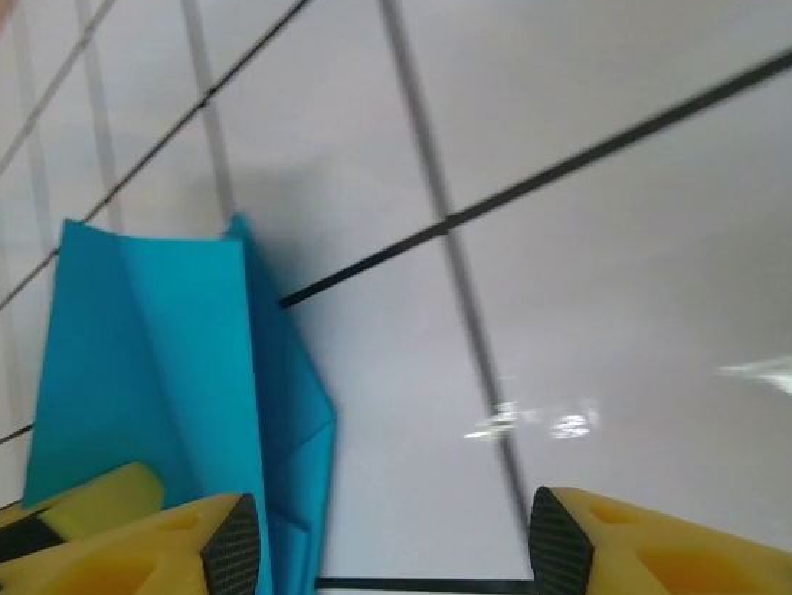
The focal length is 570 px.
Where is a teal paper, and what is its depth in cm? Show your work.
Pixel: (179, 372)
Endpoints: (38, 403), (332, 445)
Apparent size = √((332 - 38)² + (445 - 403)²) = 297 px
True size ≈ 9.6 cm
Distance = focal length · true size / apparent size = 570 · 9.6 / 297 = 18.4 cm
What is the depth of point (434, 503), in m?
0.168
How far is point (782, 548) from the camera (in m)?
0.112
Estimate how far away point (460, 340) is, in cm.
16.2
